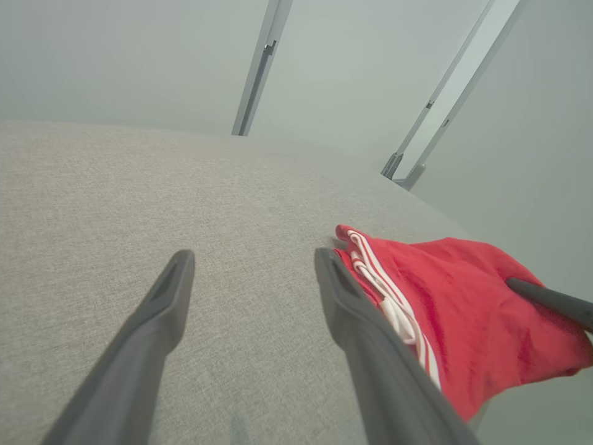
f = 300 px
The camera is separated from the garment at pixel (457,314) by 28.1 centimetres.
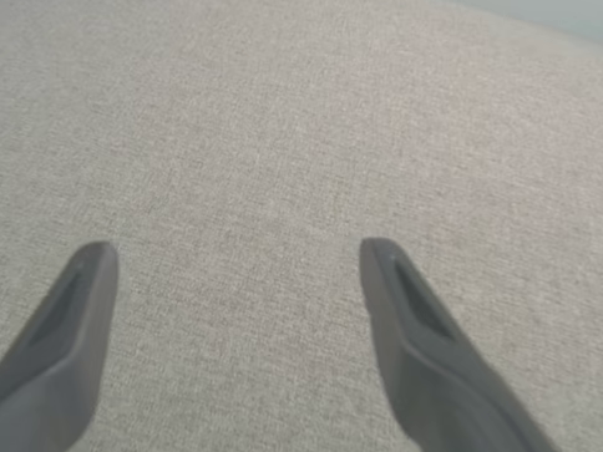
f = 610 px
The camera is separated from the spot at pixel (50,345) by 7.8 centimetres.
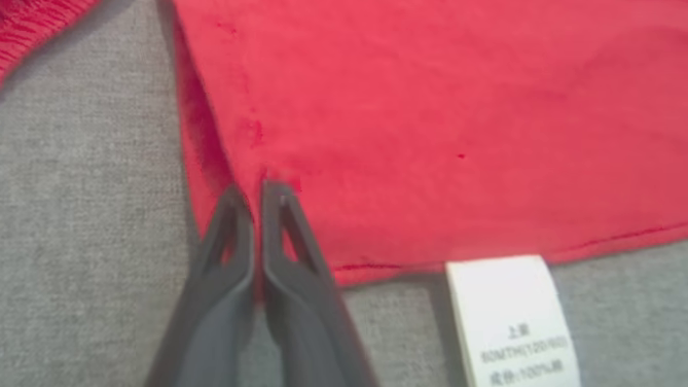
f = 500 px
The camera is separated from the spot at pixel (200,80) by 13.2 centimetres.
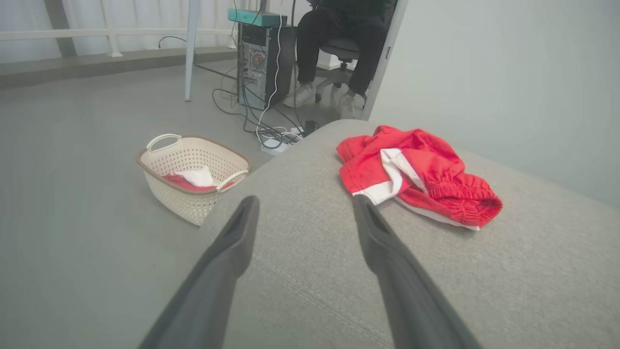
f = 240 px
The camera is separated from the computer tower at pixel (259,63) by 137.2 centimetres.
